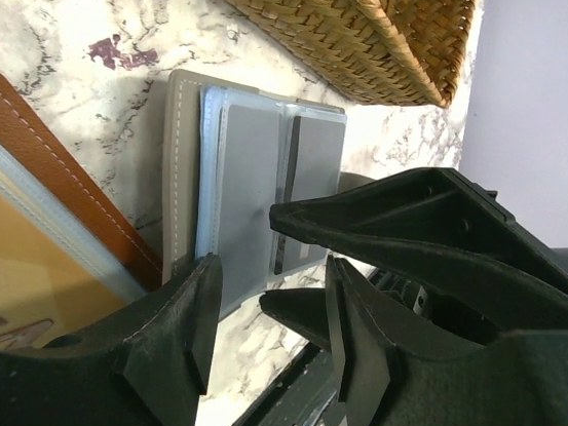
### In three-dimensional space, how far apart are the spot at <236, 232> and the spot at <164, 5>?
0.091 meters

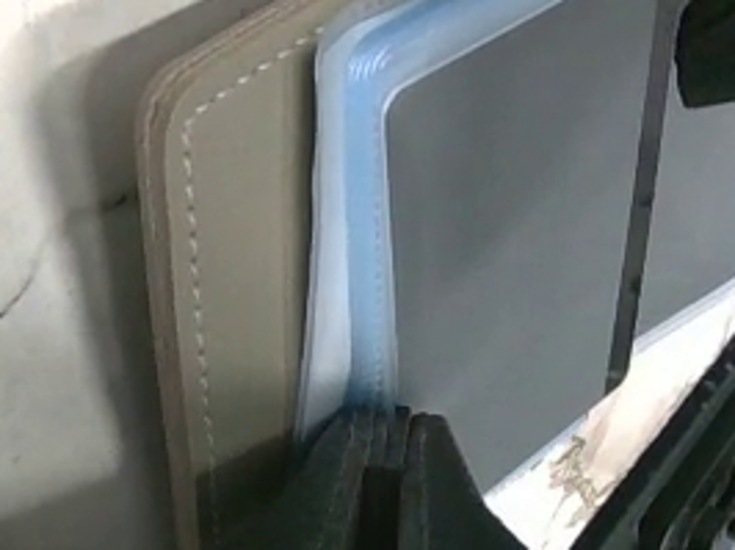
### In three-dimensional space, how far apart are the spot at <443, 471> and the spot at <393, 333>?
0.023 meters

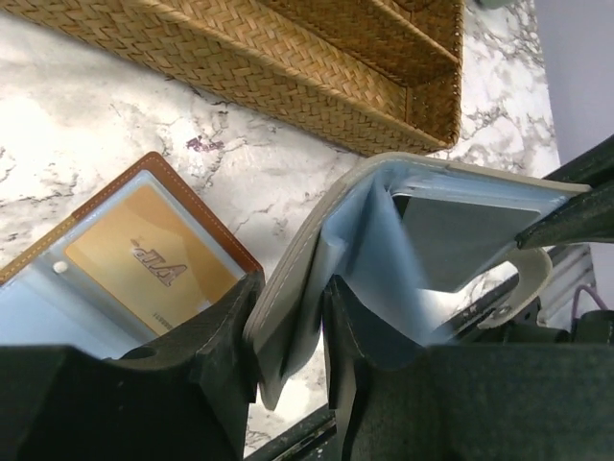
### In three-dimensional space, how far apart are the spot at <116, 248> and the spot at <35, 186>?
0.049 meters

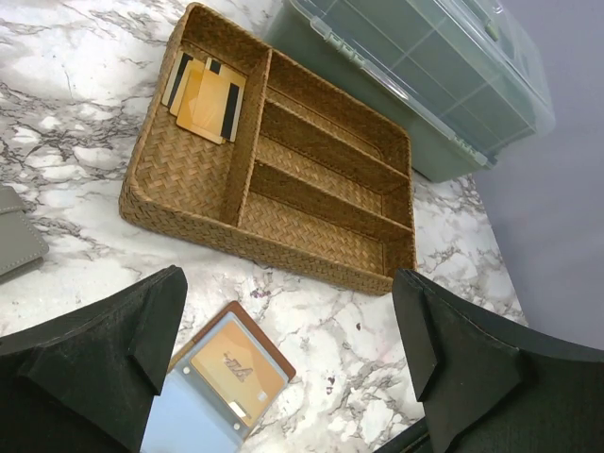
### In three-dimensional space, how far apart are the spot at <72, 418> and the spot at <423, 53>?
0.497 meters

